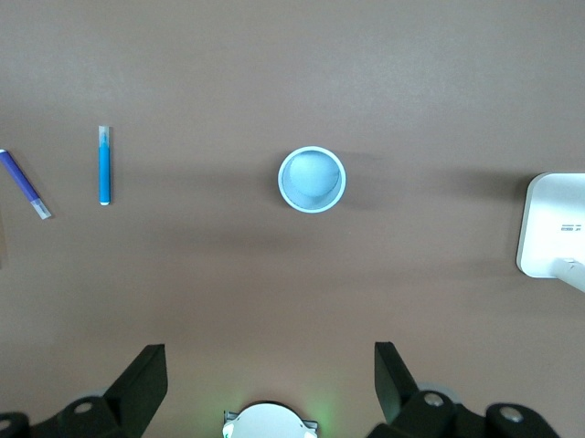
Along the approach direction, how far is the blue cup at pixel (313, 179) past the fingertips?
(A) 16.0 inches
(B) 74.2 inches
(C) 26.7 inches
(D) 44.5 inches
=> A
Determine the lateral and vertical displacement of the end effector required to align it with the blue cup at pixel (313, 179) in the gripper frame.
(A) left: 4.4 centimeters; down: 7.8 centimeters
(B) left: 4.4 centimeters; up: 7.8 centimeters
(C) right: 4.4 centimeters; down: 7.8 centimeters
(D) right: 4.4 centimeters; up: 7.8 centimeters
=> D
